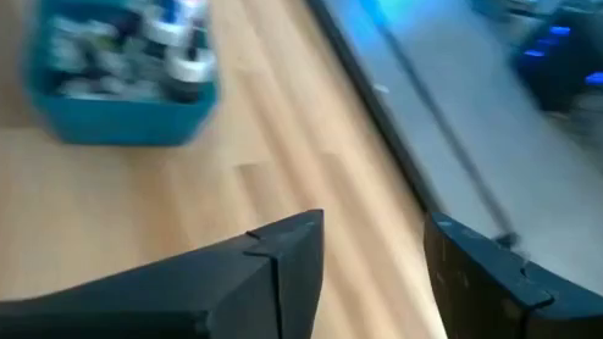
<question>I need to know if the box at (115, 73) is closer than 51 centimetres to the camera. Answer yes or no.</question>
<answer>Yes.</answer>
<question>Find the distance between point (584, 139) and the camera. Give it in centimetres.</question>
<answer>240.9 centimetres.</answer>
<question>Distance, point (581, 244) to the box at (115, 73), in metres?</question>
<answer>2.228 metres.</answer>
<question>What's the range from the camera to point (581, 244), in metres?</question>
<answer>1.863 metres.</answer>
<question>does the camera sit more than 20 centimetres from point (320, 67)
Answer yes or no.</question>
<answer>Yes.</answer>
